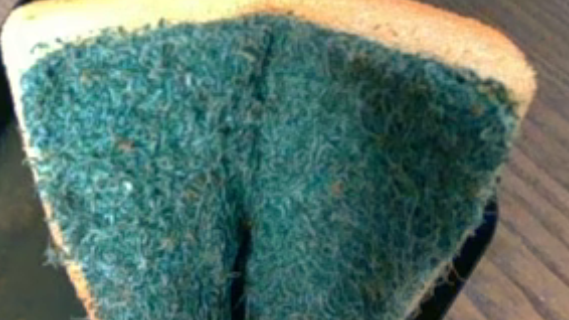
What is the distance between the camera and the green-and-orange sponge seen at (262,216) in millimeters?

about 68 mm

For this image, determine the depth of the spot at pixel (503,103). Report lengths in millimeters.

about 62 mm

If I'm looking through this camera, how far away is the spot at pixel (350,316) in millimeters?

about 67 mm

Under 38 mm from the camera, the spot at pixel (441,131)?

nope

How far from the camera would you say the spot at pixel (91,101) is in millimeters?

about 61 mm

